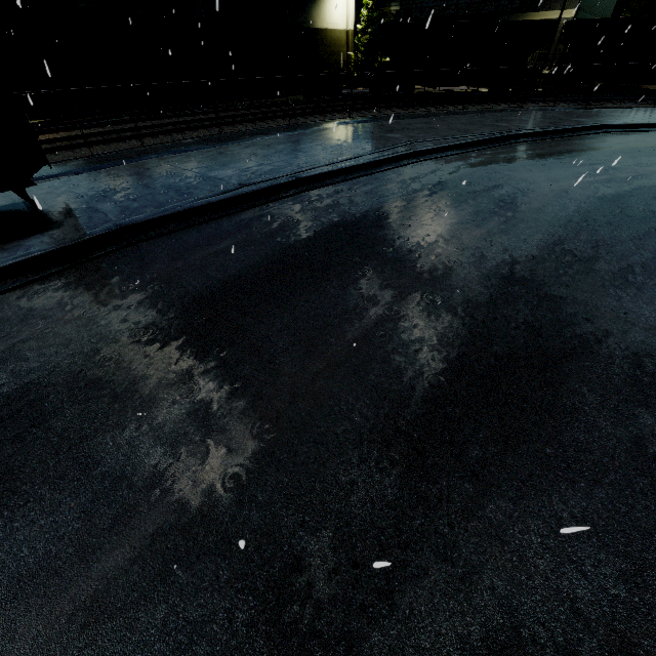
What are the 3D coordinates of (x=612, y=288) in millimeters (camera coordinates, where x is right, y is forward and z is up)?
(4583, 5285, 636)

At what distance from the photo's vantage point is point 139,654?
2141mm

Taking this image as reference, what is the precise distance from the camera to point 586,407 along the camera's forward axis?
3549mm

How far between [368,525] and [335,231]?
5873 mm

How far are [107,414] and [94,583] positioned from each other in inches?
65.1

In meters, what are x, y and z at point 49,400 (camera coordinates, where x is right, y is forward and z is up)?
(-3.19, 3.76, -0.83)

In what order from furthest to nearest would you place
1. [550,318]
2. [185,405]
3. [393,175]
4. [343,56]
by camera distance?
[343,56] > [393,175] > [550,318] > [185,405]

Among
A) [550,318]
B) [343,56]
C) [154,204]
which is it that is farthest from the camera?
[343,56]

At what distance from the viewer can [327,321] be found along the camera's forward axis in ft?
15.7

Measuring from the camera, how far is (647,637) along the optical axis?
85.0 inches

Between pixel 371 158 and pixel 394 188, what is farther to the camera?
pixel 371 158

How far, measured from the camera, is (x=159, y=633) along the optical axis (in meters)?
2.21

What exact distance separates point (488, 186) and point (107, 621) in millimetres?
11222

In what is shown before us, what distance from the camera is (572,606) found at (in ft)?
7.50

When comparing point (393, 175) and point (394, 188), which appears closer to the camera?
point (394, 188)

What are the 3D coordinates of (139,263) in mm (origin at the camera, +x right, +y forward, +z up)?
(-3580, 6242, 1219)

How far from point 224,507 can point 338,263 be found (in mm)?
4394

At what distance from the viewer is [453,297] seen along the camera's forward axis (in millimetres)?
5176

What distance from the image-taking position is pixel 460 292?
5281 mm

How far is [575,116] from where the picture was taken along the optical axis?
17.4 meters

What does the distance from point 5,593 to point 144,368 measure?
7.37 feet

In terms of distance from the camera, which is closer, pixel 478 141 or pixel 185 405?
pixel 185 405

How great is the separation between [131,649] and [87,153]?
52.6 ft
